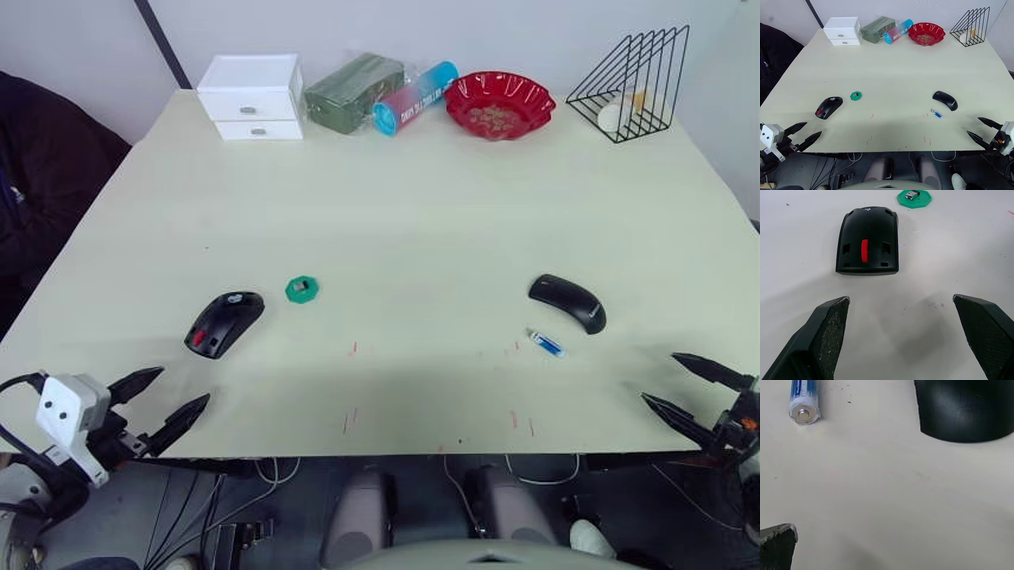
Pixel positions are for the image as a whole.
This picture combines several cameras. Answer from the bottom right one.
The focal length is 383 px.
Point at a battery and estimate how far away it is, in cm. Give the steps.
Pixel: (805, 387)
Endpoints: (790, 389), (818, 389)
Size in pixels = 818 - 790 = 28 px
Physical size ≈ 1.3 cm
Depth = focal length × physical size / size in pixels = 383 × 1.3 / 28 = 17.8 cm
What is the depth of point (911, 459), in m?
0.176
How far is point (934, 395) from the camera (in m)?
0.179
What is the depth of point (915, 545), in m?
0.143
